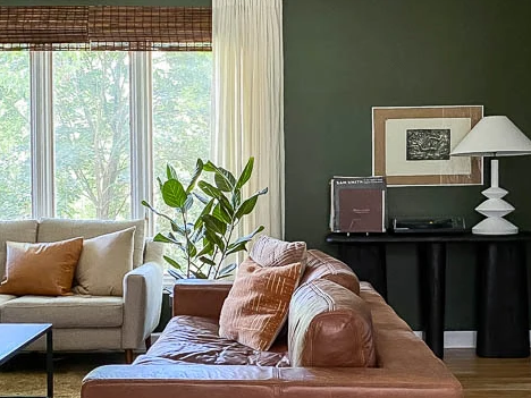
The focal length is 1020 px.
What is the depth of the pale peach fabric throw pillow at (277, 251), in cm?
455.7
